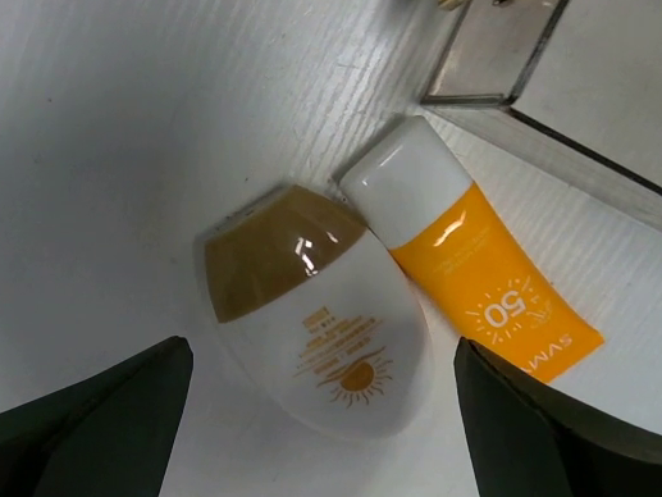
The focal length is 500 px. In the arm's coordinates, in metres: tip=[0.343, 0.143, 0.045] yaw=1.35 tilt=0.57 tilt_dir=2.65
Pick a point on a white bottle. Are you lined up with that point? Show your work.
White bottle: pixel (318, 309)
Going straight down, the gripper lands at: (317, 334)
Error right in the image ≈ 0.000 m
Error up in the image ≈ 0.008 m
Image right, in the arm's axes = (cos(yaw), sin(yaw)) = (cos(1.35), sin(1.35)) = (0.219, 0.976)
Image up, in the arm's axes = (-sin(yaw), cos(yaw)) = (-0.976, 0.219)
Move = error right × image right + error up × image up = 0.000 × (0.219, 0.976) + 0.008 × (-0.976, 0.219) = (-0.008, 0.002) m
New position = tip + move = (0.343, 0.143) + (-0.008, 0.002) = (0.335, 0.145) m
Distance to move = √((-0.008)² + 0.002²) = 0.008 m
Lined up (within 0.02 m)? 0.008 < 0.02, so yes
